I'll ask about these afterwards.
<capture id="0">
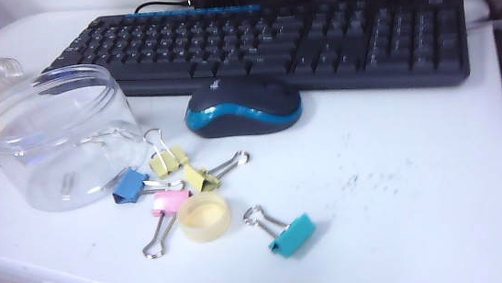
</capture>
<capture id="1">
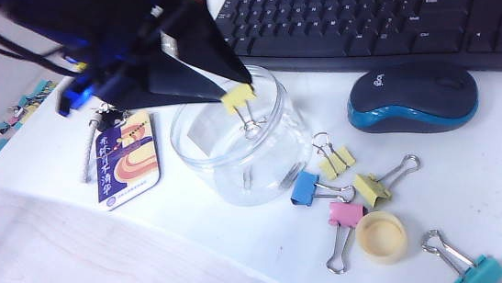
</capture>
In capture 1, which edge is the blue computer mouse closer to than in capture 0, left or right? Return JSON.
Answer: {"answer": "right"}
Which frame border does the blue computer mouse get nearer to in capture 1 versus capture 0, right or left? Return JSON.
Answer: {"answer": "right"}
